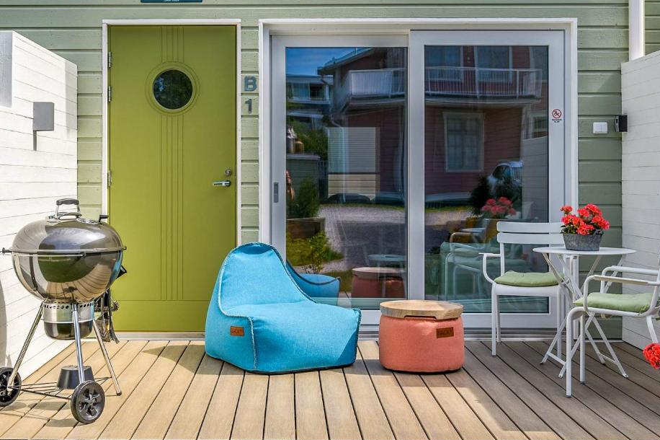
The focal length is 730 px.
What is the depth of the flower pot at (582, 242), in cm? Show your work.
Edges: (563, 242), (601, 242)
Real size ≈ 21.6 cm
Size in pixels = 601 − 563 = 38 px
Distance from the camera = focal length × real size / size in pixels = 730 × 21.6 / 38 = 414.9 cm
